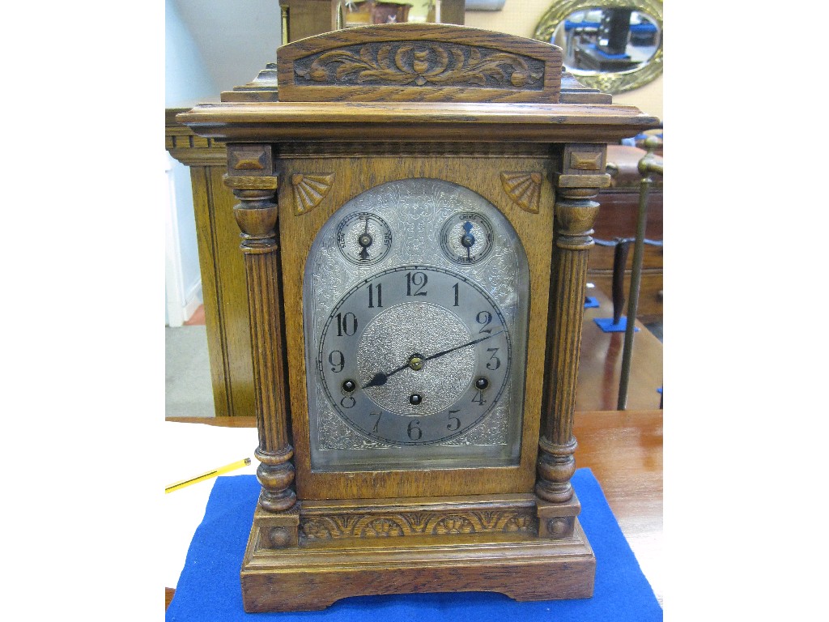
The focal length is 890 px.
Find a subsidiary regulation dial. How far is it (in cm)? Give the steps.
Pixel: (364, 238)
Edge pixels: (337, 225), (388, 250)
Span in pixels = √((388 − 337)² + (250 − 225)²) = 57 px
Physical span ≈ 4.1 cm
Distance from the camera = focal length × physical span ÷ span in pixels = 890 × 4.1 ÷ 57 = 64.0 cm
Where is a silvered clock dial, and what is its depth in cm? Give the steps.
Pixel: (415, 331)
Edge pixels: (410, 468), (423, 179)
Span in pixels = √((423 − 410)² + (468 − 179)²) = 289 px
Physical span ≈ 21.4 cm
Distance from the camera = focal length × physical span ÷ span in pixels = 890 × 21.4 ÷ 289 = 65.9 cm
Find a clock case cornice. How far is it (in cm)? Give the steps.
Pixel: (415, 91)
Edge pixels: (180, 113), (657, 120)
Span in pixels = √((657 − 180)² + (120 − 113)²) = 477 px
Physical span ≈ 31.8 cm
Distance from the camera = focal length × physical span ÷ span in pixels = 890 × 31.8 ÷ 477 = 59.3 cm
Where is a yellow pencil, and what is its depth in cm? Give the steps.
Pixel: (207, 475)
Edge pixels: (164, 490), (249, 460)
Span in pixels = √((249 − 164)² + (490 − 460)²) = 90 px
Physical span ≈ 8.4 cm
Distance from the camera = focal length × physical span ÷ span in pixels = 890 × 8.4 ÷ 90 = 83.1 cm
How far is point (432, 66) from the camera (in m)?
0.600
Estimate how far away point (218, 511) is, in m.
0.771
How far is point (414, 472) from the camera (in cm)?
68.6
